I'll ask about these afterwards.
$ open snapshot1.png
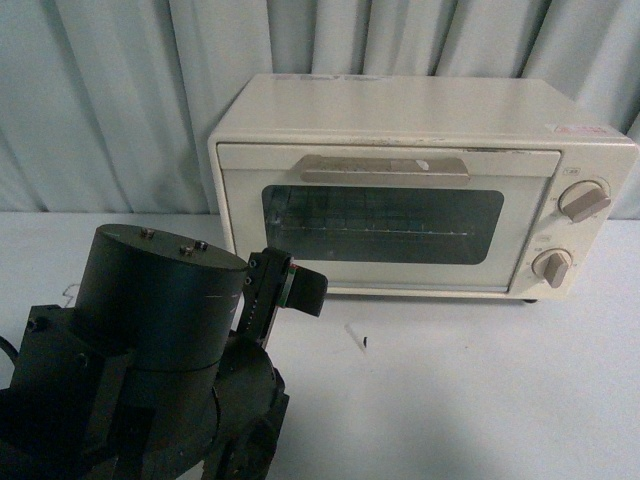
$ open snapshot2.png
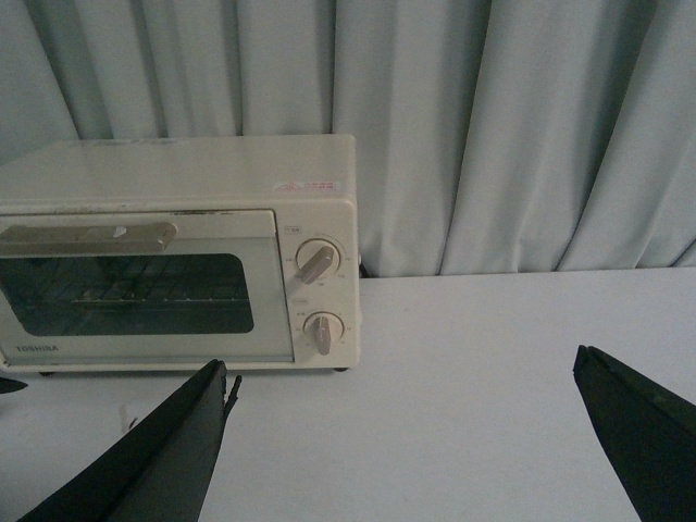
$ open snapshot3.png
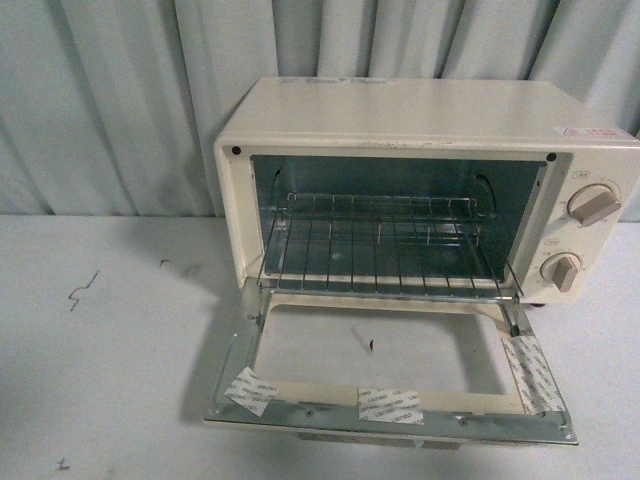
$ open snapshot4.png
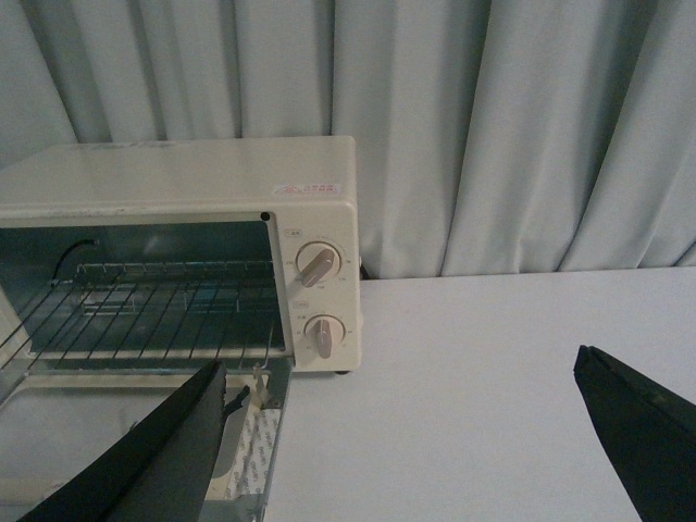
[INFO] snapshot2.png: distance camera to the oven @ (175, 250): 35.5 centimeters.
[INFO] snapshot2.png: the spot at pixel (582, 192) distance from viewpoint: 54.1 centimeters.
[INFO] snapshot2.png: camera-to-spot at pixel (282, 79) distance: 46.3 centimeters.
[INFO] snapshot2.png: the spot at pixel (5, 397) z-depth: 43.1 centimeters.
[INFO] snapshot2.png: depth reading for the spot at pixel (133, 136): 50.3 centimeters.
